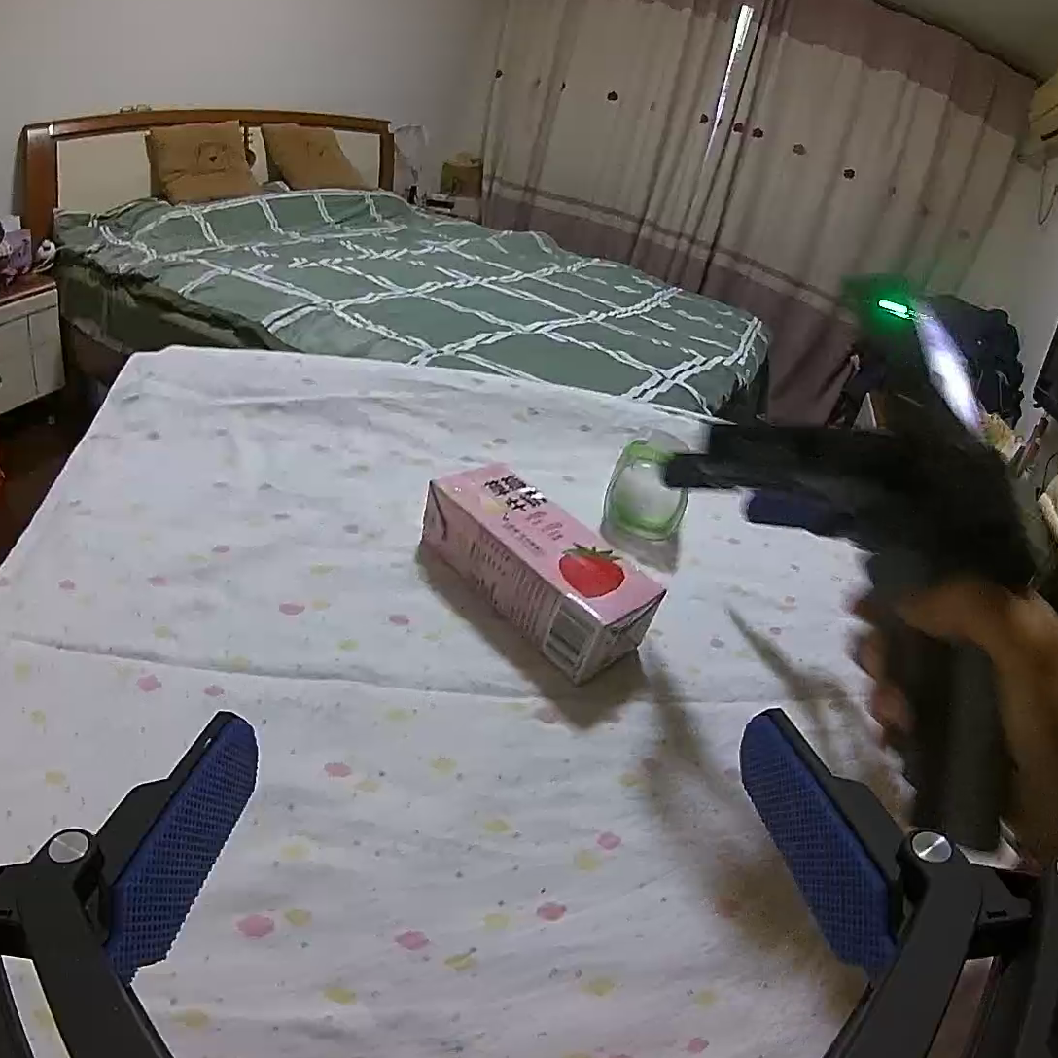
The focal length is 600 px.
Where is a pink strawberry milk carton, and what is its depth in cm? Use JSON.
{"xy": [542, 578], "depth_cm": 26.0}
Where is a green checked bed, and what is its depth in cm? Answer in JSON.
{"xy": [401, 286], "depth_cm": 136.4}
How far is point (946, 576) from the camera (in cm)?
16.8
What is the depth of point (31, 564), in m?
0.24
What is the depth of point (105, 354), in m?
1.33
